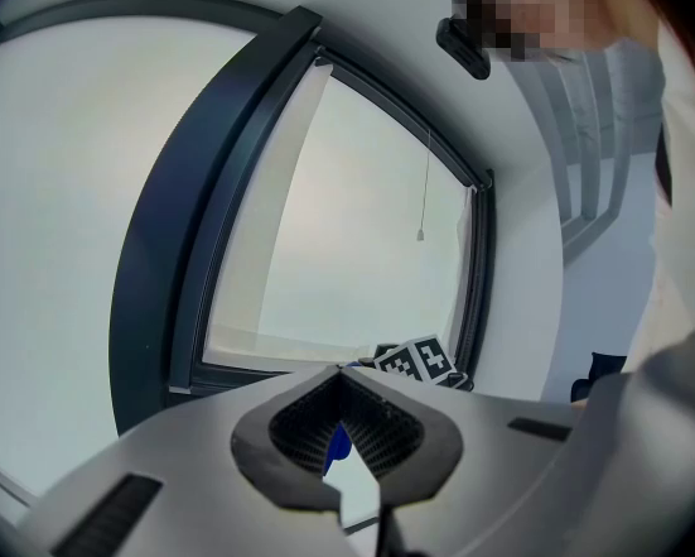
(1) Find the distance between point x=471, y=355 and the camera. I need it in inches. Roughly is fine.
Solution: 24 inches
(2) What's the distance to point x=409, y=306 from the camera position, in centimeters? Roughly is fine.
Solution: 53 centimeters
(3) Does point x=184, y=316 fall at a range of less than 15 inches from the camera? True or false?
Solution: True
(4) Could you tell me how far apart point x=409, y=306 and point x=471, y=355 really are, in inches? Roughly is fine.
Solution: 14 inches
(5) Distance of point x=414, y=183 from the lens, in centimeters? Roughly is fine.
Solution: 53 centimeters
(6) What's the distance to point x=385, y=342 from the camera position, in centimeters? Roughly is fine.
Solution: 50 centimeters
